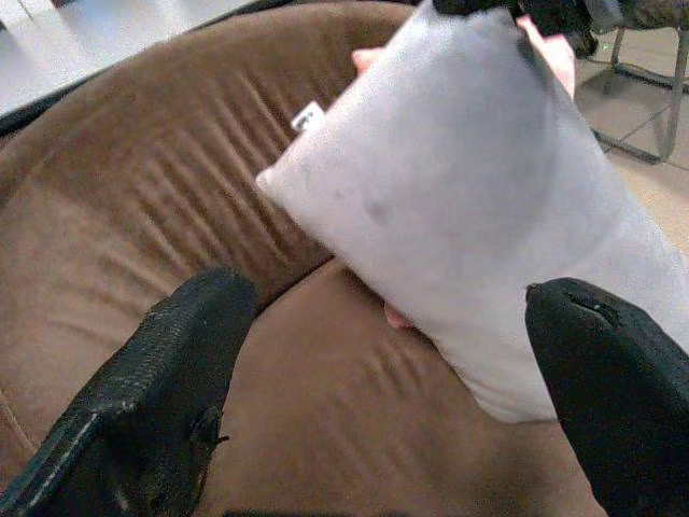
| farther from viewpoint the grey pillow located at column 463, row 205 vs pixel column 492, row 367 | pixel column 492, row 367 |
| the grey pillow located at column 463, row 205 → pixel column 492, row 367 length (centimetres) | 18.0 |
| nearest to cam (pixel column 476, row 16|pixel column 199, row 157) | pixel column 476, row 16 |
| pixel column 622, row 249 vs pixel column 171, row 495 closest | pixel column 171, row 495 |
| viewer distance to pixel column 140, row 92 (centimetres) | 57.8 |
| pixel column 184, row 323 camera range (centimetres) | 7.1 |
